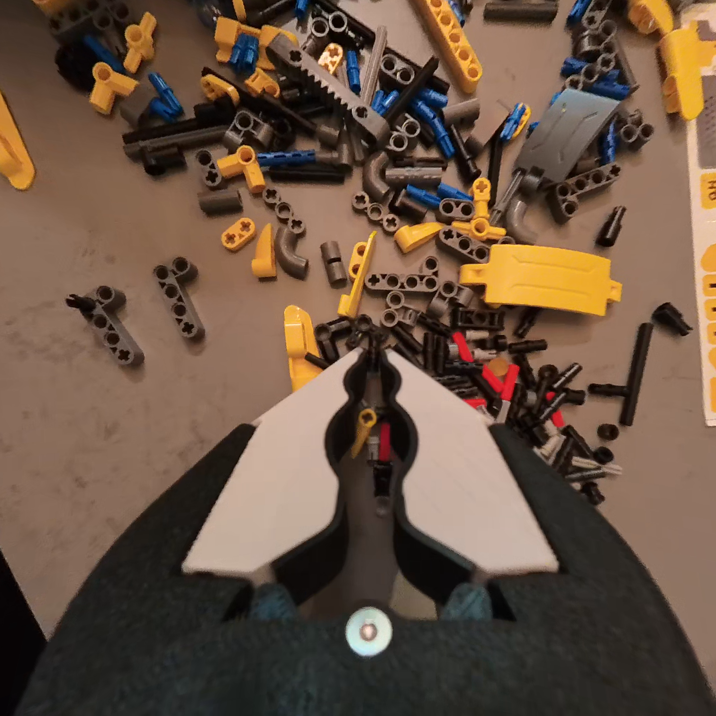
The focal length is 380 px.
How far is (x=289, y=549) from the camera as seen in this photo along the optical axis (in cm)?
6.5

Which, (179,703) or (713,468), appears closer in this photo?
(179,703)

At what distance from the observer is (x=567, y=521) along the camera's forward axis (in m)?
0.067

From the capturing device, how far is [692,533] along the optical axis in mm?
161

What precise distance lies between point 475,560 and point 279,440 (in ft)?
0.167

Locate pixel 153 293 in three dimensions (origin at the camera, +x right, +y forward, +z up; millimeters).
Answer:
(-85, 169, 26)

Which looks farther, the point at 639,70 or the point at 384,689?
the point at 639,70

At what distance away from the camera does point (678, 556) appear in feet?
0.524

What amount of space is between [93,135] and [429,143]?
140 mm

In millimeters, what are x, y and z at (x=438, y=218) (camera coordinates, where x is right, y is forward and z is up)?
(36, 169, 59)

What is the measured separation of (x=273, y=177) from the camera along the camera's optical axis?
0.560 feet

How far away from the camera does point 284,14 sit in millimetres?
178

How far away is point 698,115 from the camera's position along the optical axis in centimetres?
17.6

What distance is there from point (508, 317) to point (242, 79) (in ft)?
0.500

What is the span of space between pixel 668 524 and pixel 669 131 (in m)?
0.180

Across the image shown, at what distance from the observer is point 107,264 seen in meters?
0.169

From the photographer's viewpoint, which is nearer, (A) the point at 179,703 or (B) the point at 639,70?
(A) the point at 179,703

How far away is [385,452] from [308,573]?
96 mm

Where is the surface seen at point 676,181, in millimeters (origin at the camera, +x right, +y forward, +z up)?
(146, 174, 79)

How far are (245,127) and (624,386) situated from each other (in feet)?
0.649

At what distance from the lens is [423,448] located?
0.087 metres
